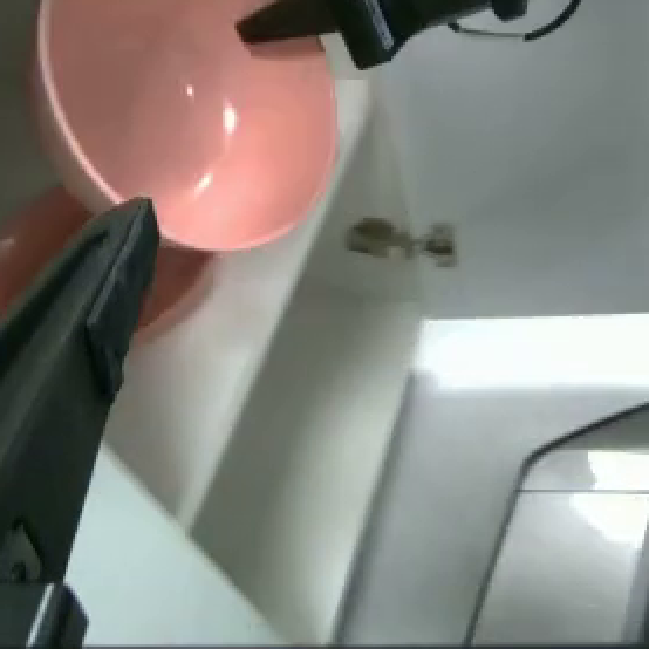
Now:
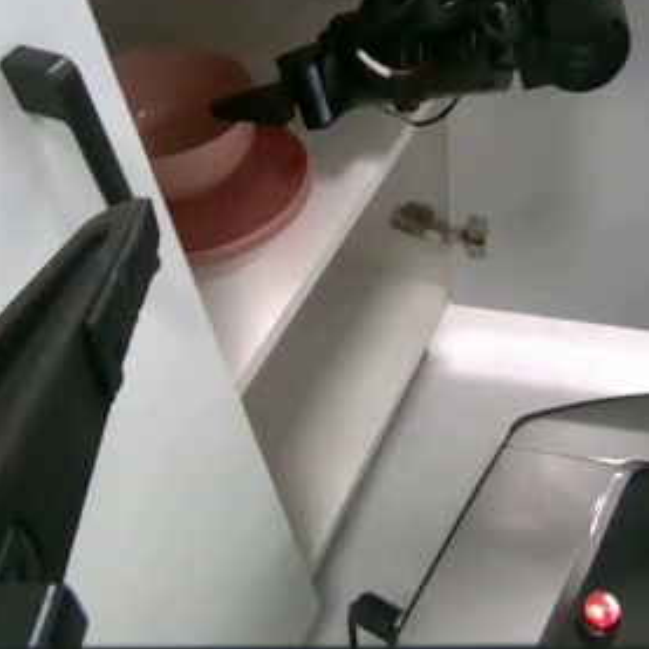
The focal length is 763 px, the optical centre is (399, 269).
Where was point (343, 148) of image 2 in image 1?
hidden
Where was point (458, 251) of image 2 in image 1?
[425, 264]
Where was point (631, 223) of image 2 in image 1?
[615, 205]
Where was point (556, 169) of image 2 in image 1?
[522, 159]
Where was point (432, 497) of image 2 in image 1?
[445, 538]
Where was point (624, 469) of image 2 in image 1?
out of view
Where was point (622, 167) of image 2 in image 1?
[595, 145]
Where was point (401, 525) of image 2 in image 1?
[417, 577]
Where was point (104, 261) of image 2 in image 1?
on the gripper
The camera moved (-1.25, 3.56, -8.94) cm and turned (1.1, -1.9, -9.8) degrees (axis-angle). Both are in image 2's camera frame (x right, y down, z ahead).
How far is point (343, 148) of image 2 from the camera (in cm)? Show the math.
Match in image 1: hidden, so can't triangulate
Estimated depth ~ 61.4 cm
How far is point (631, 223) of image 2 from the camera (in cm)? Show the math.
Match in image 1: (615, 205)
Lens distortion: small
With the camera's turn undone = (615, 205) rotated by (-1.1, 1.9, 9.8) degrees = (649, 259)
Shift in y = 259 - 223 = 36 px
Pixels from centre = 259 - 269 = -10 px
Depth = (focal length * move down - pixels from centre * move ahead) / shift = (763 * 3.56 - (-10) * (-8.94)) / 36 = (2716.28 - 89.4) / 36 = 2626.88 / 36 = 73.0 cm
